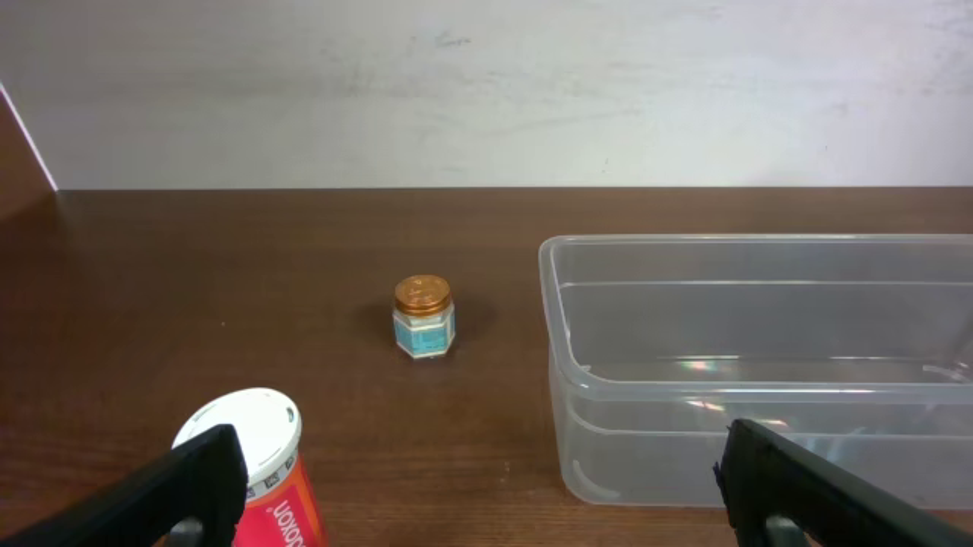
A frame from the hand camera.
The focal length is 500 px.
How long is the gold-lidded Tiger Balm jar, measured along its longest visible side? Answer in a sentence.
At full length, the gold-lidded Tiger Balm jar measures close to 5.9cm.
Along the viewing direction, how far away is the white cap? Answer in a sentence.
The depth of the white cap is 16.3cm.
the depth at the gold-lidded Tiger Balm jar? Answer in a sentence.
From the lens, the gold-lidded Tiger Balm jar is about 34.0cm away.
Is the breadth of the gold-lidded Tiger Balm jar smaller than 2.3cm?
no
